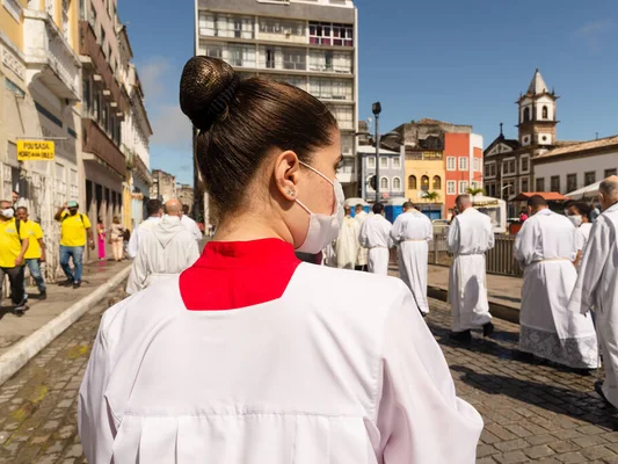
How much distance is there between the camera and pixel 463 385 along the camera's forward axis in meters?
5.01

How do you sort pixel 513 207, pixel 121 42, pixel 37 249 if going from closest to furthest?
pixel 37 249
pixel 121 42
pixel 513 207

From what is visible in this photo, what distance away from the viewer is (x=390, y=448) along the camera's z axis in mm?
1016

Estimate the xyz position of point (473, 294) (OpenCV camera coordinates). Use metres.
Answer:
(2.33, 0.88, 7.04)

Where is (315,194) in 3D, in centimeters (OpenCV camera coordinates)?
(2, -9, 121)

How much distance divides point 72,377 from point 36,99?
9.78 meters

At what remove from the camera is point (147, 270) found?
647 cm

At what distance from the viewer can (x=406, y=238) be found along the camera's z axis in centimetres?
929

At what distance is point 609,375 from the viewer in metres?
4.05

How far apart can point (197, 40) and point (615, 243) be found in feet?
181

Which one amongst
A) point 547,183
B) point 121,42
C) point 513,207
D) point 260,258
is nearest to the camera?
point 260,258

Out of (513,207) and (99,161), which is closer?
(99,161)

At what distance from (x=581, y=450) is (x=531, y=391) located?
1330mm

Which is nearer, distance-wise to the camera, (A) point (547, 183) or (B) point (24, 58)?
(B) point (24, 58)

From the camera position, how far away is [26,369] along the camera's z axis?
5.85m

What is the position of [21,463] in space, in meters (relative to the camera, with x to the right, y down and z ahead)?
(-2.04, 1.64, 3.53)

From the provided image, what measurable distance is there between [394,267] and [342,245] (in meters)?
5.11

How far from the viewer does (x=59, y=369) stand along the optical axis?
580 cm

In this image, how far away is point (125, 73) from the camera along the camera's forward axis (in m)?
34.2

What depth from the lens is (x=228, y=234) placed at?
45.6 inches

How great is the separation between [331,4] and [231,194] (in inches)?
2411

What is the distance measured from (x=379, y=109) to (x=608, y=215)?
42.1 ft

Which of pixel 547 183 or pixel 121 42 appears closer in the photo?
pixel 121 42
